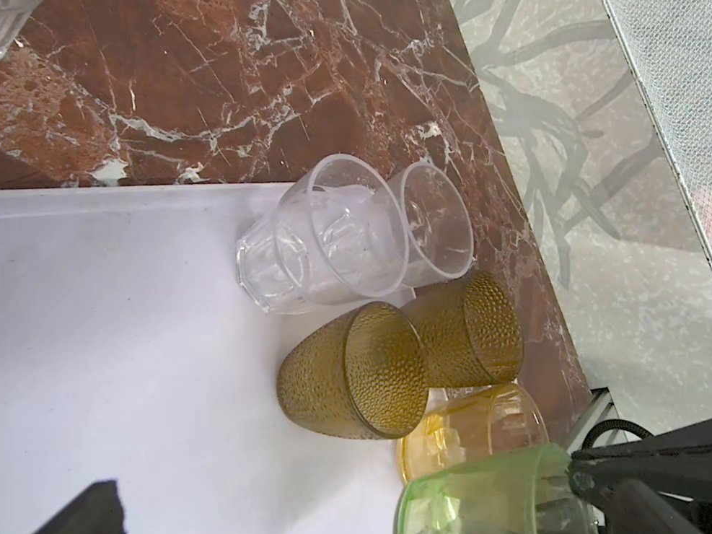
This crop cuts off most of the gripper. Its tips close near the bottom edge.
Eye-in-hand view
What lateral offset separates the marble at column 241, row 40 from the gripper's fingertips? (Unit: centimeters) A rough figure will do.
Answer:
10 cm left.
Estimate how much forward motion is left before the fingertips come level with the marble at column 241, row 40. (Unit: centimeters) A rough figure will do.
Answer:
Around 36 cm.
In the wrist image, what vertical offset does the marble at column 241, row 40 have from the end effector's pointing axis? (Unit: centimeters) A rough figure will do.
Answer:
4 cm up.
Going 7 cm along the direction the fingers point: short of the amber tumbler at column 352, row 379 still? Write 1 for yes and 0 for no.
Answer:
1
